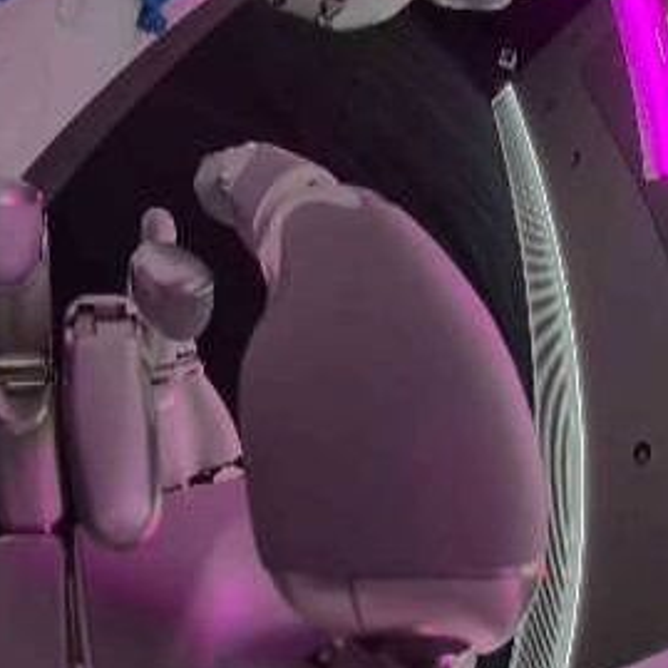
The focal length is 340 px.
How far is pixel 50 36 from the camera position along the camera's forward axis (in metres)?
0.108

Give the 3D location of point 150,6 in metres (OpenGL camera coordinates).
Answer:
(-0.130, 0.204, -0.176)

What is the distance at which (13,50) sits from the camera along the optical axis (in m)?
0.087

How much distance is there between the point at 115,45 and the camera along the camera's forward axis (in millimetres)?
179

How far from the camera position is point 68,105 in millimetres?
163

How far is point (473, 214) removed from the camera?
5.831ft

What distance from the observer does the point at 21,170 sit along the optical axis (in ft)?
0.470

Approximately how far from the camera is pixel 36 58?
0.350 ft

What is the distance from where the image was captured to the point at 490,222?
1.931 metres

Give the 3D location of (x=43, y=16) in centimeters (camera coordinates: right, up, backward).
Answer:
(-14.6, 13.6, -9.4)

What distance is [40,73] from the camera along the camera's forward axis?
0.117 metres
